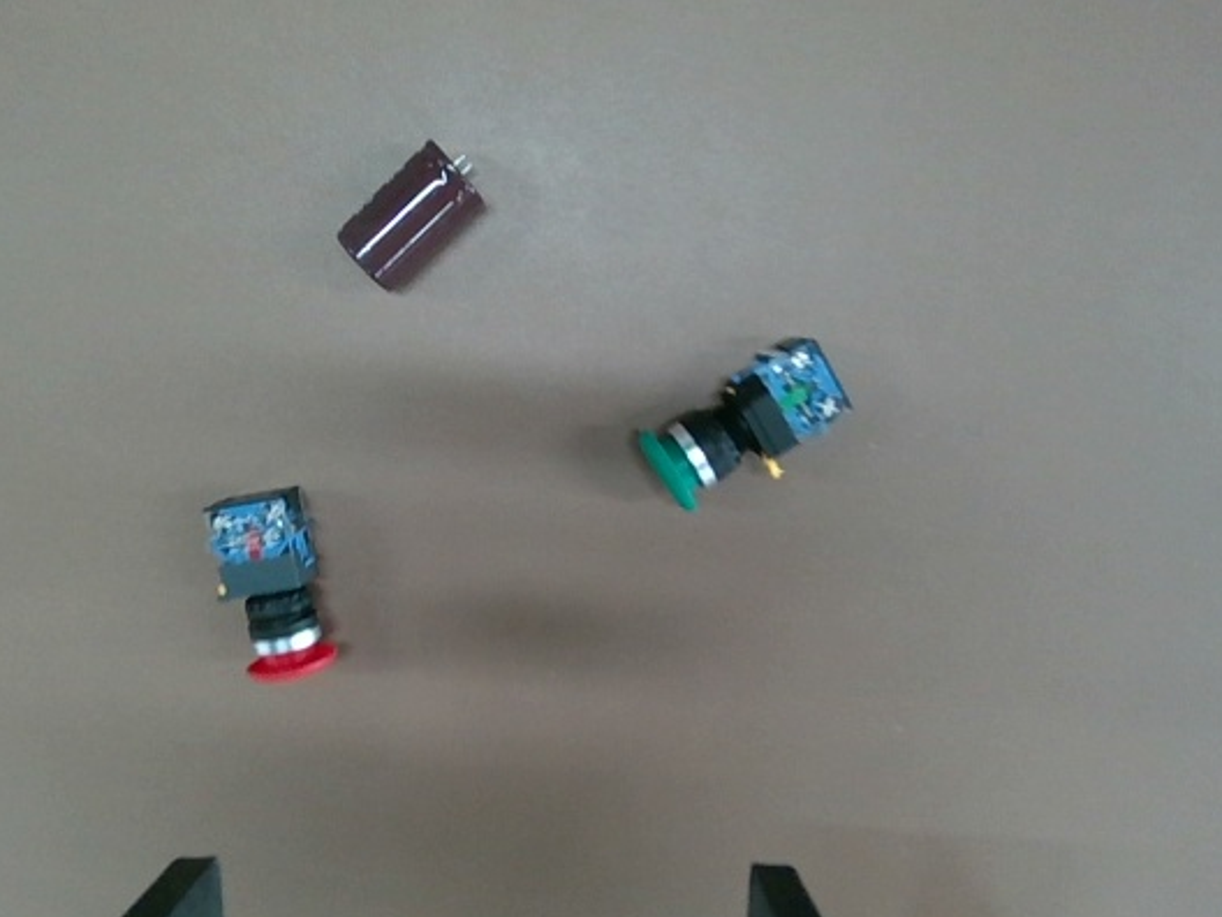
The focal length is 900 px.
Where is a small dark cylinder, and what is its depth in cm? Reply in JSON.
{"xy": [413, 211], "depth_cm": 33.3}
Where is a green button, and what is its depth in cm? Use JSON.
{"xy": [744, 424], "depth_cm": 35.6}
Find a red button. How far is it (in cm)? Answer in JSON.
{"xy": [264, 589], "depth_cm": 37.0}
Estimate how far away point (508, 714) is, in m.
0.418
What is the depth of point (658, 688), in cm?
41.4
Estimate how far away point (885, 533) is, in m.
0.393
